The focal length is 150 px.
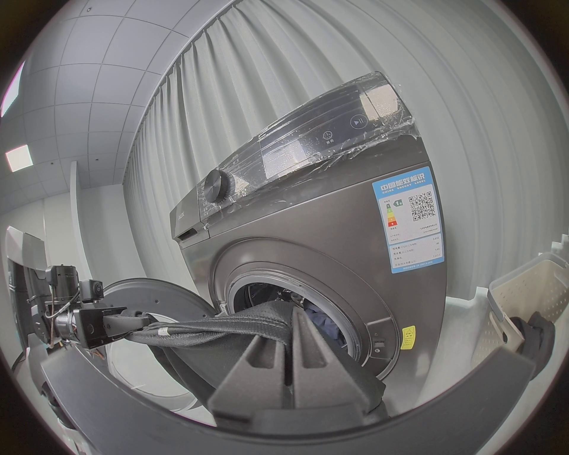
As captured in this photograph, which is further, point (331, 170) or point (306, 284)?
point (306, 284)

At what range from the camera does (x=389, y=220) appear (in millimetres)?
148

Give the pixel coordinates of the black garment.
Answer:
(238, 327)

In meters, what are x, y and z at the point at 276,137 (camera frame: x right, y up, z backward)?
(-0.012, 0.121, -0.189)

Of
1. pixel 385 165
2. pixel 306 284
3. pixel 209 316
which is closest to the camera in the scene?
pixel 385 165

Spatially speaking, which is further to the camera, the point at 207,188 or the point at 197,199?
the point at 197,199

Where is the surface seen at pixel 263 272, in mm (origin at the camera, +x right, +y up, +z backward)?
(-39, -81, -267)

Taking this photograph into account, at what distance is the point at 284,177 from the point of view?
0.610 feet

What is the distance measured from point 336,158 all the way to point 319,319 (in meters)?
0.437

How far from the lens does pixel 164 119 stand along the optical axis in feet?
3.981

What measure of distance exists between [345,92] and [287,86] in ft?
2.447

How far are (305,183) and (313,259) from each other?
10.3 centimetres

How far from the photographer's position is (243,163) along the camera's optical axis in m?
0.223

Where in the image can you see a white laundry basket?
[528, 296]

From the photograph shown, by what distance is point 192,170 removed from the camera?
1.083 meters

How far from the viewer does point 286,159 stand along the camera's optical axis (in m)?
0.182

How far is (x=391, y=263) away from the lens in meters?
0.157

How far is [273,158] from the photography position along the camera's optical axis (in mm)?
192

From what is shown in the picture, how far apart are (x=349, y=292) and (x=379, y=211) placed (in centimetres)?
12.0
